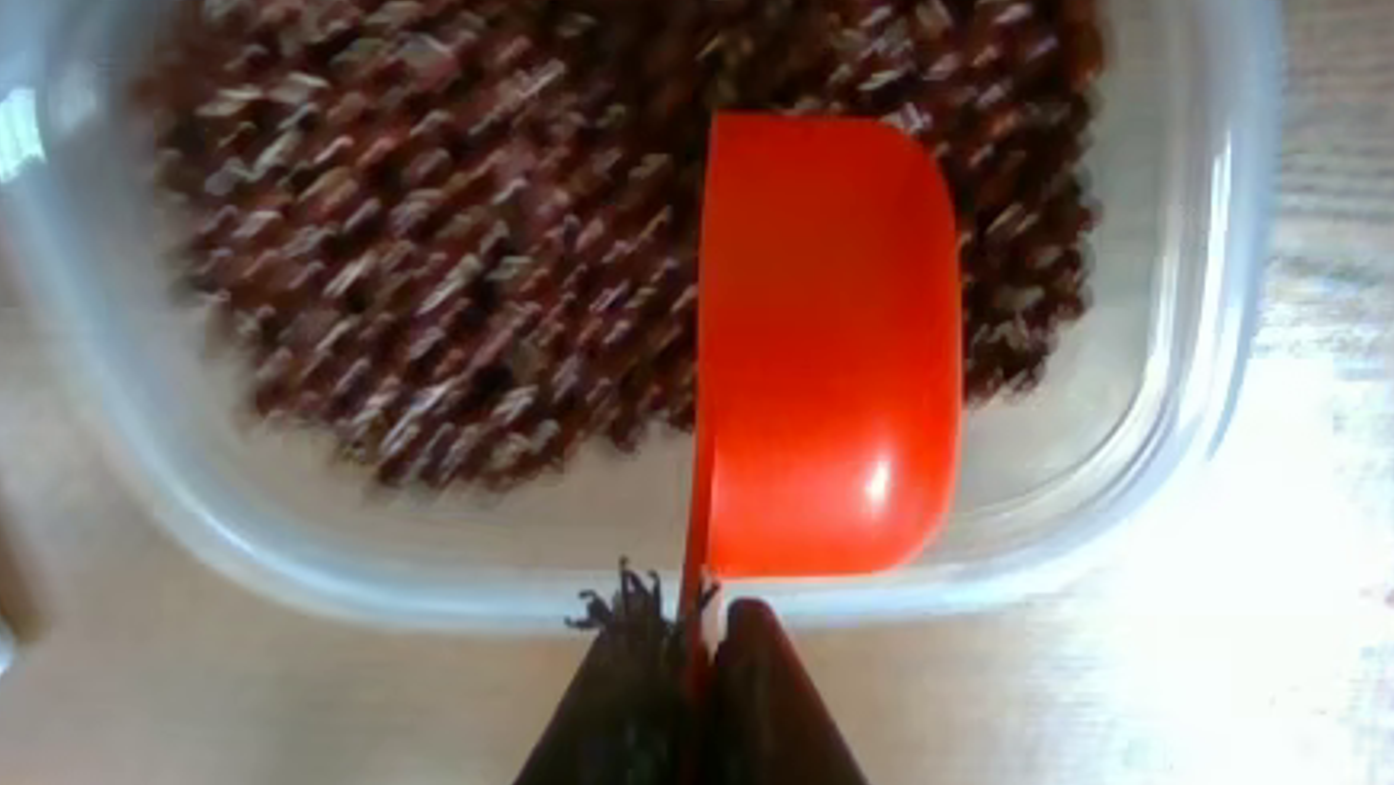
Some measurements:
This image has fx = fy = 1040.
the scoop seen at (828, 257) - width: 2.9 centimetres
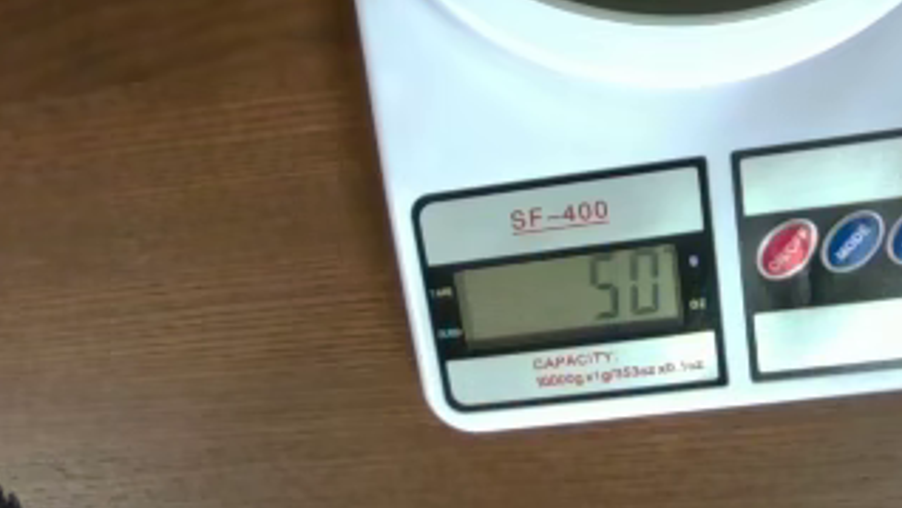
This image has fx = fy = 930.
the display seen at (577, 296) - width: 1.9 centimetres
